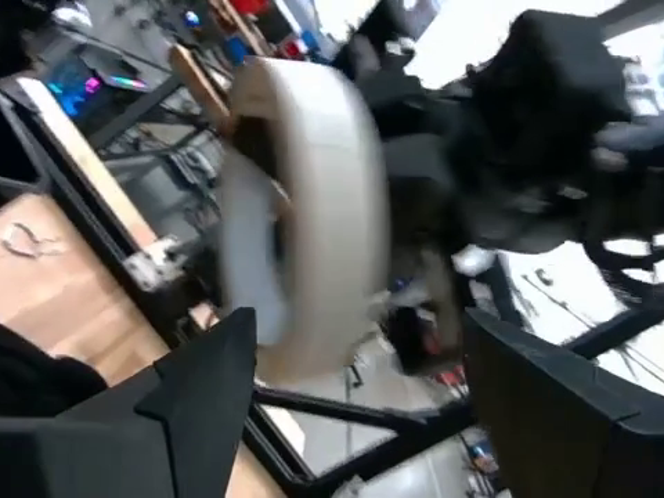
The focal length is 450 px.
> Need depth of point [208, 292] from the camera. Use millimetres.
604 mm.
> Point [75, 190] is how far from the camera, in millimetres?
614 mm.
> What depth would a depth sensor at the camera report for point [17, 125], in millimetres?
241 mm.
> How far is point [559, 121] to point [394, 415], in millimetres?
554 mm.
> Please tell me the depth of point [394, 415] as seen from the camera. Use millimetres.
644 mm.
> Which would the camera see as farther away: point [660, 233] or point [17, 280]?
Point [17, 280].
